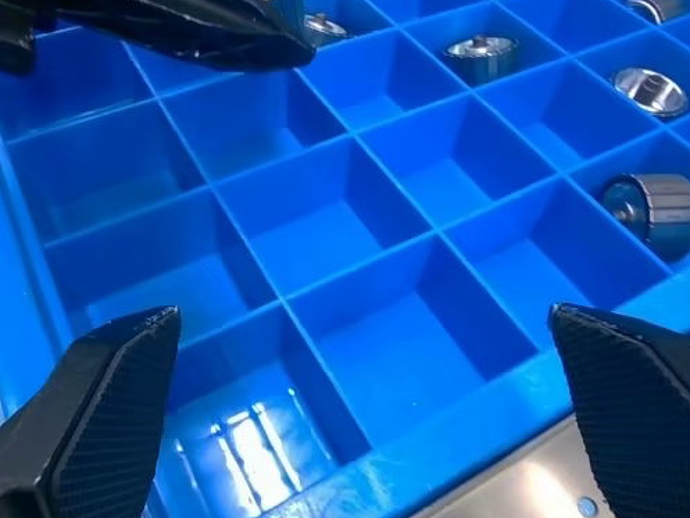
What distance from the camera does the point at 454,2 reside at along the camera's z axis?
0.28 meters

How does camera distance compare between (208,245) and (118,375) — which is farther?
(208,245)

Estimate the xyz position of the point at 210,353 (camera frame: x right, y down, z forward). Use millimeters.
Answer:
(-40, 28, 160)

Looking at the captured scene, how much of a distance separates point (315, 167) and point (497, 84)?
0.09m

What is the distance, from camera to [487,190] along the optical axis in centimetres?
23.8

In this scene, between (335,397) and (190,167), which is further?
(190,167)

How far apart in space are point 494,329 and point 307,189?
0.09 metres

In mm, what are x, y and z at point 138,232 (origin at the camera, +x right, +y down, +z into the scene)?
(-69, -9, 179)

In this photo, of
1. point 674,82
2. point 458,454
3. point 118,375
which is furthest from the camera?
point 674,82

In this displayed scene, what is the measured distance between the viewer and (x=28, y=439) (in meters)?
0.06

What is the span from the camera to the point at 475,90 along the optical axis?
23.1cm

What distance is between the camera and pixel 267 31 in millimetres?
153

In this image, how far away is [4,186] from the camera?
0.16m

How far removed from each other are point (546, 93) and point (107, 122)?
0.621ft

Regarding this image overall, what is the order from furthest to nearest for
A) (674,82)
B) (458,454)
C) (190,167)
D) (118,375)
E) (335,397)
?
(674,82) > (190,167) > (335,397) > (458,454) > (118,375)

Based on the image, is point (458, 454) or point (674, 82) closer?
point (458, 454)

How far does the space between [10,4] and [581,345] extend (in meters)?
0.15

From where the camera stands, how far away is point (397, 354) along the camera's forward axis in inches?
7.63

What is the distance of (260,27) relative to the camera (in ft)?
0.50

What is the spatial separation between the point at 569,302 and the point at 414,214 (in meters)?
0.07

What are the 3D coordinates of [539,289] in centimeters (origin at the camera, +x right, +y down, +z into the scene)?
(7.4, 1.2, 21.6)

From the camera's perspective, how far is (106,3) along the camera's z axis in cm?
13.7

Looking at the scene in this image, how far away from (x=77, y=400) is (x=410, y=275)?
14.3cm
